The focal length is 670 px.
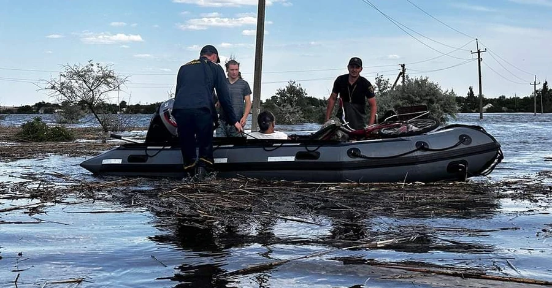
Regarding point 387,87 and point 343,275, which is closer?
point 343,275

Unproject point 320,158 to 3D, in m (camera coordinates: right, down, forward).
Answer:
(0.60, 0.20, 9.11)

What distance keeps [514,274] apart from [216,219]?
297 cm

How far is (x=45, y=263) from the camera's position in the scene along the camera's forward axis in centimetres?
459

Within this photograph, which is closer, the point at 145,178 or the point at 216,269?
the point at 216,269

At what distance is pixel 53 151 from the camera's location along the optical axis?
1689 cm

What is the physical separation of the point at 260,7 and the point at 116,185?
897cm

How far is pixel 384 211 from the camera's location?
6.89 metres

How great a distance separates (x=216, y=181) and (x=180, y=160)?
1.18 metres

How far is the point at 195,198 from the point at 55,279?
3382 mm

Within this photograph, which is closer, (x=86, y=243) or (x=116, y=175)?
(x=86, y=243)

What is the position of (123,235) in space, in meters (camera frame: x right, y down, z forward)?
(-1.27, 0.77, 5.62)

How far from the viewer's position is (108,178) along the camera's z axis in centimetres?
1020

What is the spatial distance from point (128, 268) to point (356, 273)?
1.50 m

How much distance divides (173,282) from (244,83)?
6.56 metres

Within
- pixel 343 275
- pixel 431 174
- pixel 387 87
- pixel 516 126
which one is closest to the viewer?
pixel 343 275

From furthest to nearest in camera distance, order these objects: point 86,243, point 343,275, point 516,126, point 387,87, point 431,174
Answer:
point 387,87
point 516,126
point 431,174
point 86,243
point 343,275

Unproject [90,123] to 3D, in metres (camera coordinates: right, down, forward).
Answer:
(-15.14, -1.68, 54.88)

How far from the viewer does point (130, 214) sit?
6762mm

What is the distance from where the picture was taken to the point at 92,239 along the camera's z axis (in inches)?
214

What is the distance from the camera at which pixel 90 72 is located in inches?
1324

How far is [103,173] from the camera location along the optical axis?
10570 millimetres

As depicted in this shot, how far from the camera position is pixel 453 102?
141 ft
